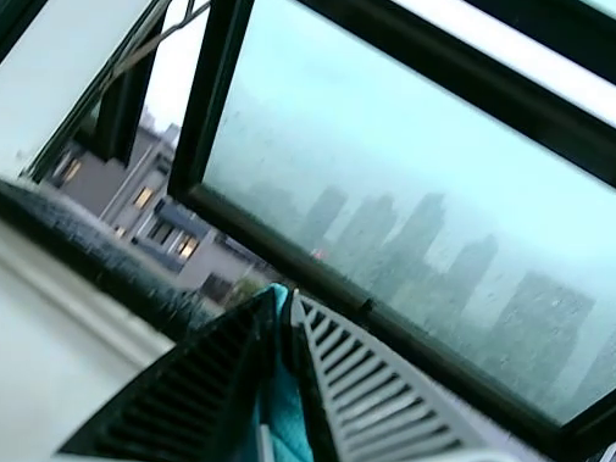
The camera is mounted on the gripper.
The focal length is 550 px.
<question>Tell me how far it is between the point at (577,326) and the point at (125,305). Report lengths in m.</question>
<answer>0.660 metres</answer>
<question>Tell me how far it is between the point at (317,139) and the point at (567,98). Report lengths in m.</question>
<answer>0.370 metres</answer>
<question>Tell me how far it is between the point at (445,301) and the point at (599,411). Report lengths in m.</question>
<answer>0.273 metres</answer>
